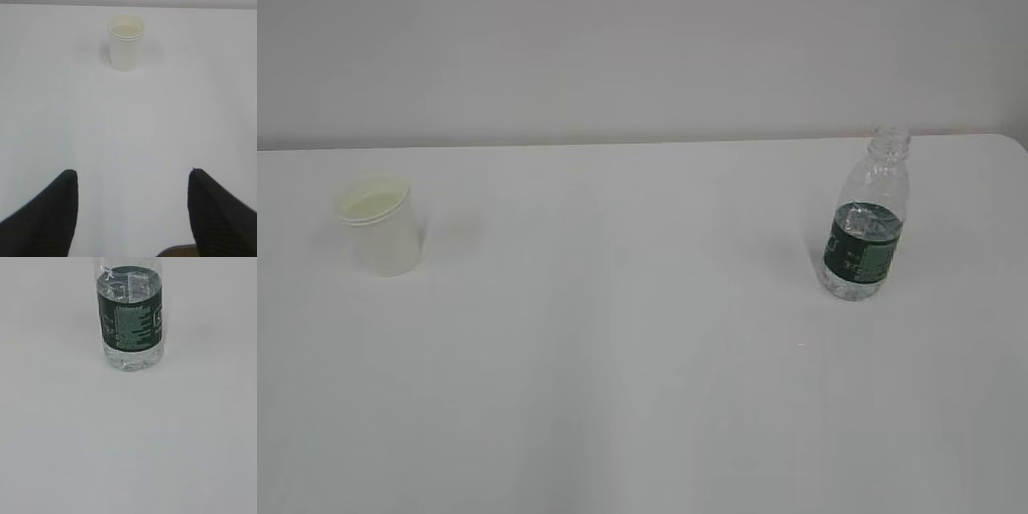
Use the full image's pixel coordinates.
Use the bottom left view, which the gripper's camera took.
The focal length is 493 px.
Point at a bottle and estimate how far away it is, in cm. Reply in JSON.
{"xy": [127, 310], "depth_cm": 42.4}
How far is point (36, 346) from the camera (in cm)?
50.6
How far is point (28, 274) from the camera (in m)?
0.578
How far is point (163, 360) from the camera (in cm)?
49.6
